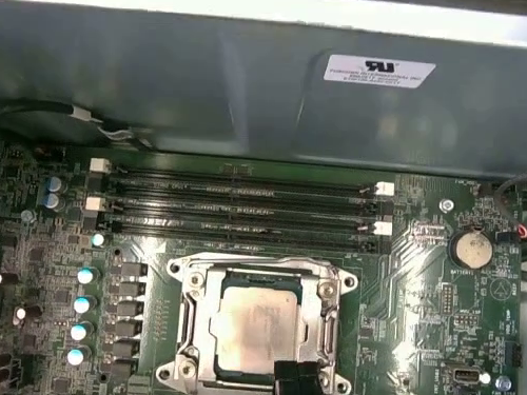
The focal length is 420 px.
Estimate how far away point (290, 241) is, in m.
0.23
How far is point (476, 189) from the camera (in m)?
0.23
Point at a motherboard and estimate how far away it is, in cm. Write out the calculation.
Pixel: (158, 277)
Opposite edges: (0, 303), (518, 315)
Span in pixels = sqrt((518 - 0)**2 + (315 - 303)**2) = 518 px
Real span ~ 27.9 cm
Depth = focal length * real span / span in pixels = 420 * 27.9 / 518 = 22.6 cm
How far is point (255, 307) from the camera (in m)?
0.22
